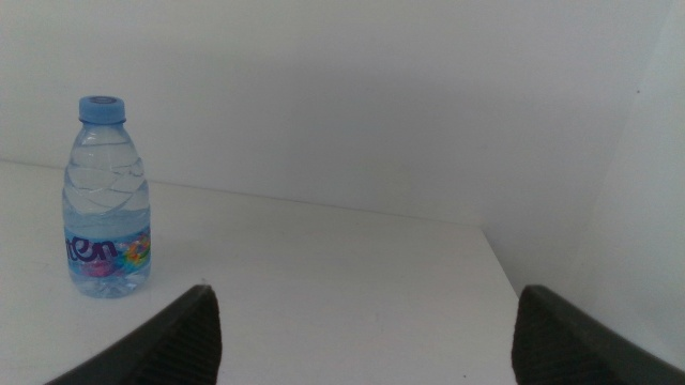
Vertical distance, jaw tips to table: 19.6 centimetres
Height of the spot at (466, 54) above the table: 22.6 centimetres
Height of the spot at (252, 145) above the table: 7.3 centimetres
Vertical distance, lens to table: 26.9 centimetres
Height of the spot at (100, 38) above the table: 17.7 centimetres
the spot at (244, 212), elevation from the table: 0.0 centimetres
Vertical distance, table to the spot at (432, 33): 24.4 centimetres
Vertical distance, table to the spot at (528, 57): 23.4 centimetres
